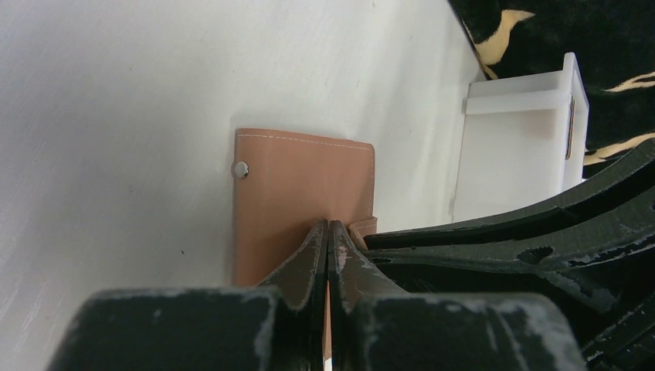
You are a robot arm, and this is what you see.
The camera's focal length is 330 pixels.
Measure the gap from the fingertips to the flat-lying tan card holder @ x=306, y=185. In meters, please.

Approx. 0.022 metres

